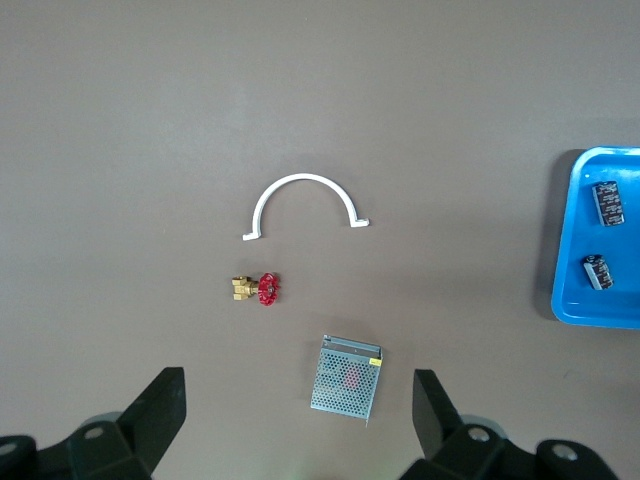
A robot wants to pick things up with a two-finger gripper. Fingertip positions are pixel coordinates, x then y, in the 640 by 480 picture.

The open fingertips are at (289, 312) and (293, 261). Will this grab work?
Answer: No

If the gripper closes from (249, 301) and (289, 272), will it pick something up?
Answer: No

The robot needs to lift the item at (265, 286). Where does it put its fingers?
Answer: [[250, 286], [289, 289]]

